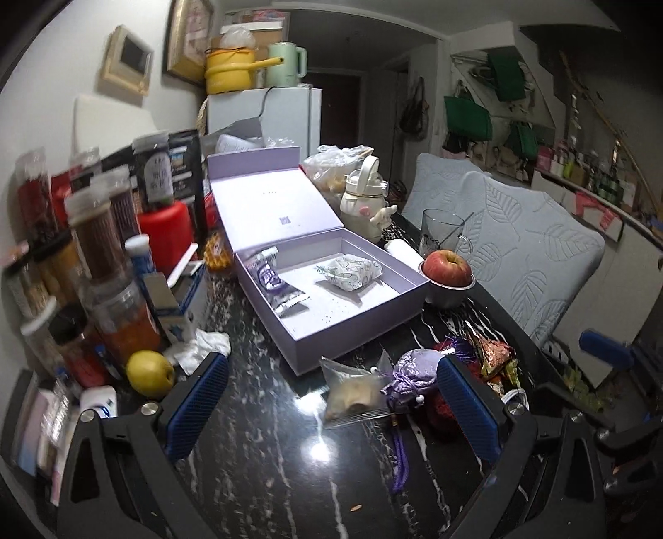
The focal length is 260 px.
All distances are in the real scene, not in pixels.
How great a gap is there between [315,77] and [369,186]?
12.309 ft

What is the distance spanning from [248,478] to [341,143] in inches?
161.63

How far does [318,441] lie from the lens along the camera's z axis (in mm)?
212

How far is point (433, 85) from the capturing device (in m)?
1.536

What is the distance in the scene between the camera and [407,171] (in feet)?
7.888

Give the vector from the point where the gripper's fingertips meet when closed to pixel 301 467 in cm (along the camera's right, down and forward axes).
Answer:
(-2.7, 13.8, 5.7)

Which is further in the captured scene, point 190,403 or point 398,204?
point 398,204

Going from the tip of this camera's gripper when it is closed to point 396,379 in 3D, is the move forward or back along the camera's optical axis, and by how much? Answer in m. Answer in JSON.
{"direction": "forward", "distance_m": 0.091}

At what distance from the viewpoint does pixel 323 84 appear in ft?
9.831

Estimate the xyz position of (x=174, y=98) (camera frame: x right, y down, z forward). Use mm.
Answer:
(-579, -679, 630)

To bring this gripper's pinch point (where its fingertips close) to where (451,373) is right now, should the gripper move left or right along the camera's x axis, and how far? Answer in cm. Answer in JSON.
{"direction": "right", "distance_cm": 5.1}

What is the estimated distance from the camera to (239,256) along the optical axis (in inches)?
15.91

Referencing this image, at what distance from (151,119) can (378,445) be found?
2.914 feet

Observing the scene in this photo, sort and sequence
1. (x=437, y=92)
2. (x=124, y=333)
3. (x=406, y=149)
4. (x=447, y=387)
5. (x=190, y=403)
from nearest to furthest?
1. (x=190, y=403)
2. (x=447, y=387)
3. (x=124, y=333)
4. (x=437, y=92)
5. (x=406, y=149)

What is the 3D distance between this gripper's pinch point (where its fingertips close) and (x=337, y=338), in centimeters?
15.9

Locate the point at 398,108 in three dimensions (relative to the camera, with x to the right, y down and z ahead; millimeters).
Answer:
(854, -2140, 2560)

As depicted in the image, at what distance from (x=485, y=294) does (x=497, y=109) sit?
234.5 centimetres

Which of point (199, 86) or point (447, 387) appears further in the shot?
point (199, 86)

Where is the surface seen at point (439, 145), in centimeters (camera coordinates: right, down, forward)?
(89.8, -110.7, 173.5)

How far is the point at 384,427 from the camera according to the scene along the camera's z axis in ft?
0.743

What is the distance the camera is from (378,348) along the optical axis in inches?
12.59

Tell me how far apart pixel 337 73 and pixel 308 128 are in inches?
121.80

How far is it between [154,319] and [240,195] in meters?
0.305

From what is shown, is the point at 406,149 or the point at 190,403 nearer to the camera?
the point at 190,403

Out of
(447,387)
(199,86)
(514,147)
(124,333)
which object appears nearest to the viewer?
(447,387)

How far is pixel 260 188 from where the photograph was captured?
1.650 feet

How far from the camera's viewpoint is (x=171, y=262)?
0.332m
